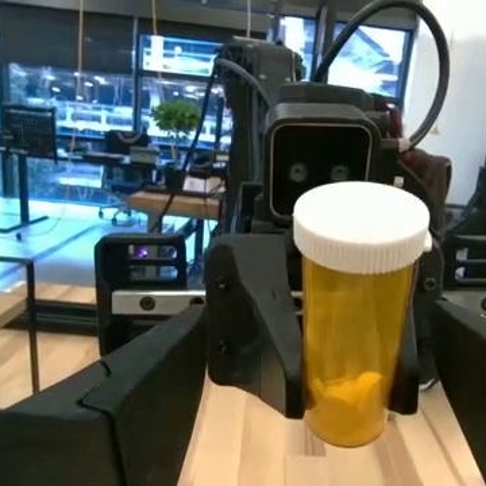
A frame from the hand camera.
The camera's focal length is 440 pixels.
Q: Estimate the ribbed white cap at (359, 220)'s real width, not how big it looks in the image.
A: My estimate is 2.5cm.
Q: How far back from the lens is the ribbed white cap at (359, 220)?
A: Its depth is about 8.5cm.
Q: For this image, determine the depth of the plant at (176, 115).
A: Approximately 224.6cm.
